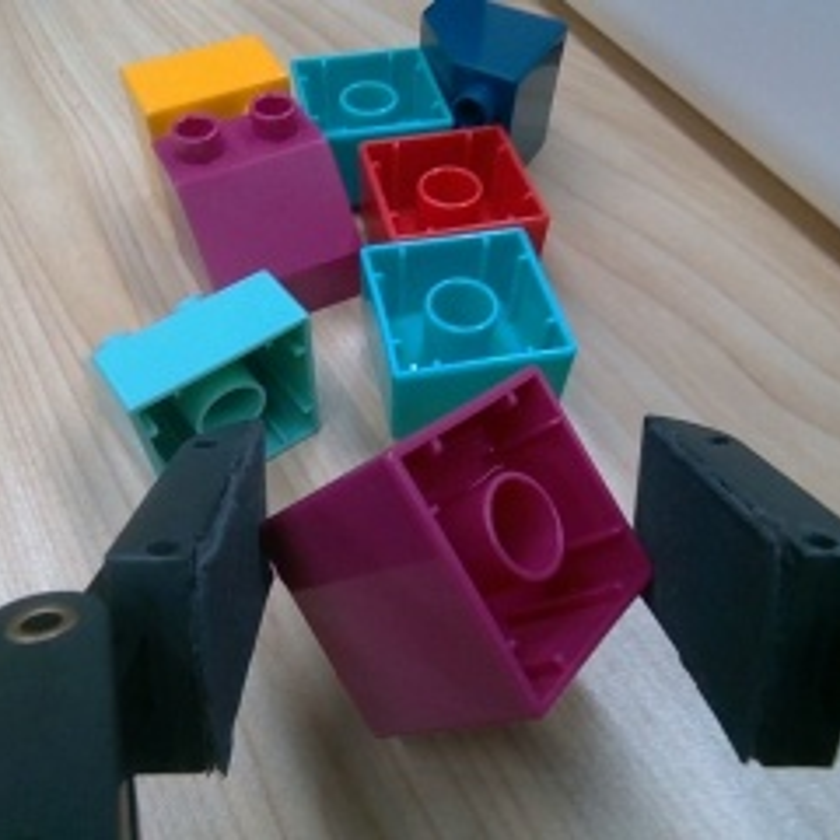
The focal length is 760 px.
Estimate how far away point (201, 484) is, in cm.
7.9
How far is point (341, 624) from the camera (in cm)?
8.7
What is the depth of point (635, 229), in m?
0.18
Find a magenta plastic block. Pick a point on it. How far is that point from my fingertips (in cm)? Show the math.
Where the fingertips would meet: pixel (447, 464), depth ≈ 11.2 cm
Magenta plastic block: pixel (421, 600), depth ≈ 7.5 cm
Ahead = object depth - fingertip depth = 7.5 - 11.2 = -3.7 cm
Right of the fingertips ≈ -0.5 cm
Down from the fingertips ≈ 1.1 cm
Straight-line distance = sqrt(ahead^2 + right^2 + down^2) = sqrt((-3.7)^2 + (-0.5)^2 + 1.1^2) = 3.9 cm
